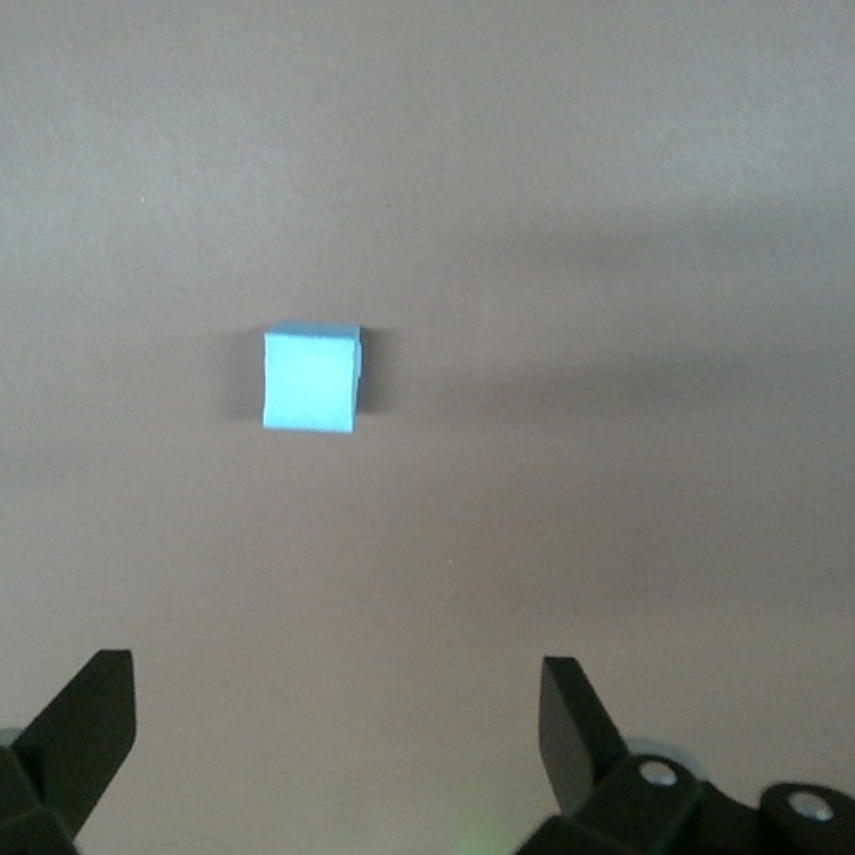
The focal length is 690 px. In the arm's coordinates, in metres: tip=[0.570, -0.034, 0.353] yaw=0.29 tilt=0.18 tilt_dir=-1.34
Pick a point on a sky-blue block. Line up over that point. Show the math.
Sky-blue block: pixel (310, 357)
Spot straight below the gripper: (371, 393)
Gap right in the image ≈ -0.036 m
Gap up in the image ≈ 0.037 m
Image right, in the arm's axes = (cos(yaw), sin(yaw)) = (cos(0.29), sin(0.29)) = (0.958, 0.286)
Image up, in the arm's axes = (-sin(yaw), cos(yaw)) = (-0.286, 0.958)
Move = gap right × image right + gap up × image up = -0.036 × (0.958, 0.286) + 0.037 × (-0.286, 0.958) = (-0.045, 0.025) m
Target = tip + move = (0.570, -0.034) + (-0.045, 0.025) = (0.525, -0.009) m
Distance to move = √((-0.045)² + 0.025²) = 0.051 m
Lined up already (within 0.02 m)? 0.051 ≥ 0.02, so no
